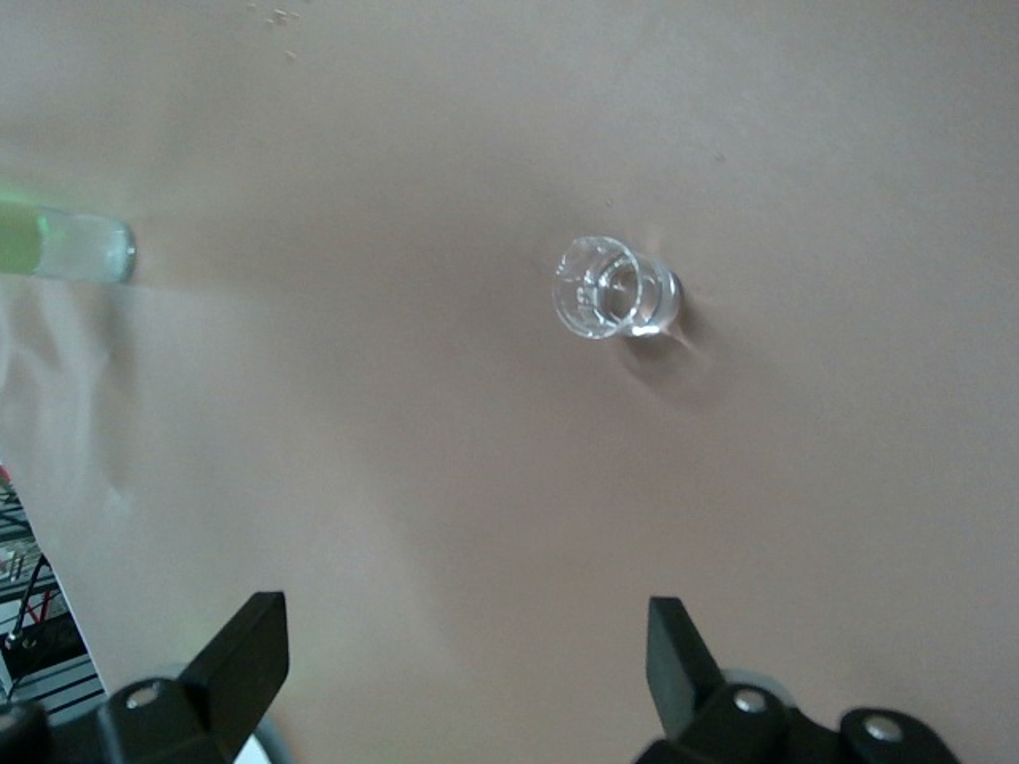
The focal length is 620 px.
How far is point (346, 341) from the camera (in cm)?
47.7
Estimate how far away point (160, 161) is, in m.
0.627
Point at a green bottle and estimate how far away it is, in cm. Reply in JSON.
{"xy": [70, 249], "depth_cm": 61.7}
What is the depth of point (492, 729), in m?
0.408
